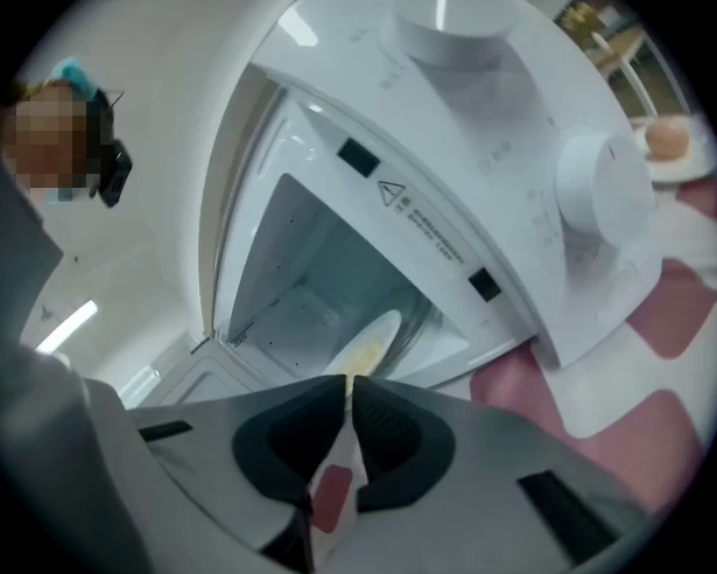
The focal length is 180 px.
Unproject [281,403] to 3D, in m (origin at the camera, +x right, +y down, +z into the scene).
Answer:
(-0.032, 0.050, 0.063)

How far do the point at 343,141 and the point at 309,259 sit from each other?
339 millimetres

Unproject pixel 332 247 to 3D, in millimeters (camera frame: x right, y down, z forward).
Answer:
(-56, -86, 380)

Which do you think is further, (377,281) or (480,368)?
(377,281)

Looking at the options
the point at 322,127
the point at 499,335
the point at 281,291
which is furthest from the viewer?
the point at 281,291

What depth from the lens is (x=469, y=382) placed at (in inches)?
5.34

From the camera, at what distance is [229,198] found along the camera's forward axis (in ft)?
0.344

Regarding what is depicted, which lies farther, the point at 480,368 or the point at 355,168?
the point at 480,368

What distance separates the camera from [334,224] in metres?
0.343

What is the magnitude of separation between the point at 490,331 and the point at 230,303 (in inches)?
9.68

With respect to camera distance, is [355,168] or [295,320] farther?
[295,320]

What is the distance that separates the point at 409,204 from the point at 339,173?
4.0 centimetres

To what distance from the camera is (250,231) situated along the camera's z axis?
0.382ft

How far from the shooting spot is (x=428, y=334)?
0.533 feet

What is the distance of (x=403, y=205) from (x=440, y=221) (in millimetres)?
20

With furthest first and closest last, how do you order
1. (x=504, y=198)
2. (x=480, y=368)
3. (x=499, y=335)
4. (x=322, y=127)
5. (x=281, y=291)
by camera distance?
(x=281, y=291) > (x=480, y=368) > (x=499, y=335) > (x=322, y=127) > (x=504, y=198)

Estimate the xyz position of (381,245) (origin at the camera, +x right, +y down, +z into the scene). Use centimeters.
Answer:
(1.3, -2.3, 9.8)

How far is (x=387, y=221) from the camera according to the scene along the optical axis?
3.54 inches

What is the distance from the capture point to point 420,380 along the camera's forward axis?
155 millimetres

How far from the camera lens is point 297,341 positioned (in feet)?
1.140

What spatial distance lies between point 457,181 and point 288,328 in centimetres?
37.1

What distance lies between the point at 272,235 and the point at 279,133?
0.080m

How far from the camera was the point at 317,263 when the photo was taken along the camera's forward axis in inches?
16.10
